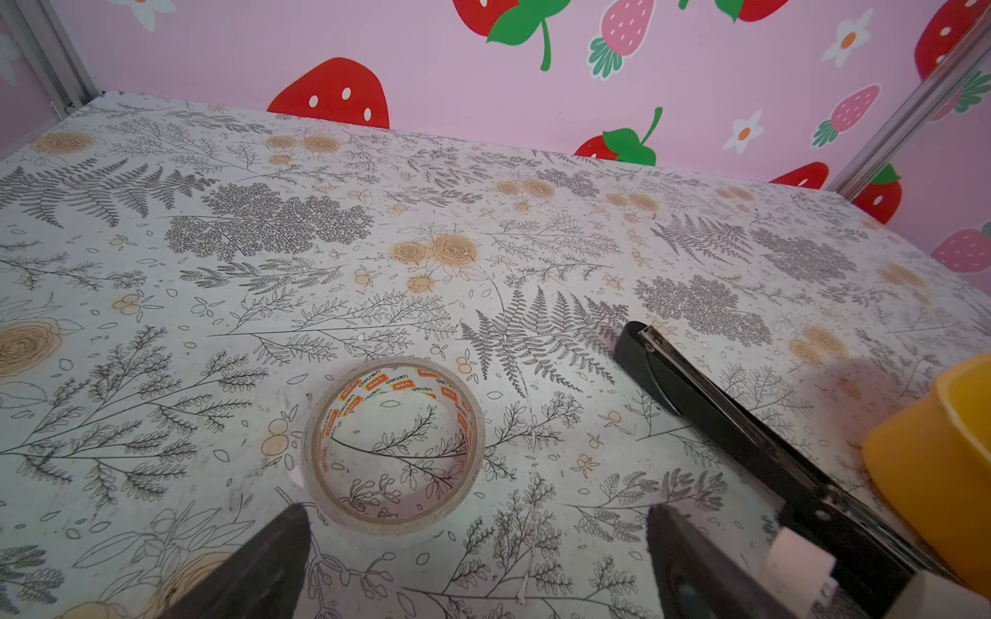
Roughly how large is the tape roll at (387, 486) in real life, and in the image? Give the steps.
True size ≈ 8.6 cm
Edge pixels: (332, 390), (457, 506)
Apparent size = √((457 − 332)² + (506 − 390)²) = 171 px
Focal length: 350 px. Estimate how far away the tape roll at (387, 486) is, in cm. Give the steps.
Distance from the camera = focal length × true size / apparent size = 350 × 8.6 / 171 = 17.6 cm
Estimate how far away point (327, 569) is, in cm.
15.7
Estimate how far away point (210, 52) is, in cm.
41.2
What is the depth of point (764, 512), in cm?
21.3
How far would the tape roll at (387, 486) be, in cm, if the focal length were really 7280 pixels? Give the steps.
Distance from the camera = focal length × true size / apparent size = 7280 × 8.6 / 171 = 366.1 cm
